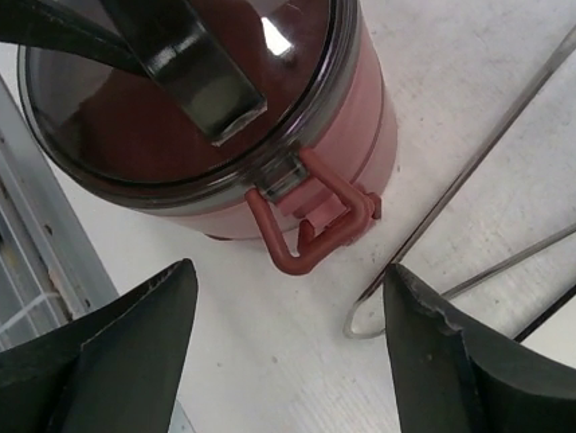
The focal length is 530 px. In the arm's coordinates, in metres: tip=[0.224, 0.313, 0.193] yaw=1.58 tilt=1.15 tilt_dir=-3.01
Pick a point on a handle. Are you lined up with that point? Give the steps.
Handle: pixel (361, 206)
Where the gripper would land, going straight down: (378, 315)
Error right in the picture ≈ 0.016 m (as if seen from straight overhead; perspective puts the point's pixel left of the landing spot)
Error up in the picture ≈ 0.027 m
Picture right, in the arm's axes = (cos(yaw), sin(yaw)) = (cos(1.58), sin(1.58)) = (-0.009, 1.000)
Picture up, in the arm's axes = (-sin(yaw), cos(yaw)) = (-1.000, -0.009)
Move = error right × picture right + error up × picture up = 0.016 × (-0.009, 1.000) + 0.027 × (-1.000, -0.009) = (-0.027, 0.016) m
Target = tip + move = (0.224, 0.313) + (-0.027, 0.016) = (0.197, 0.329) m
Distance to move = √((-0.027)² + 0.016²) = 0.031 m
Lined up (within 0.02 m)? 0.031 ≥ 0.02, so no
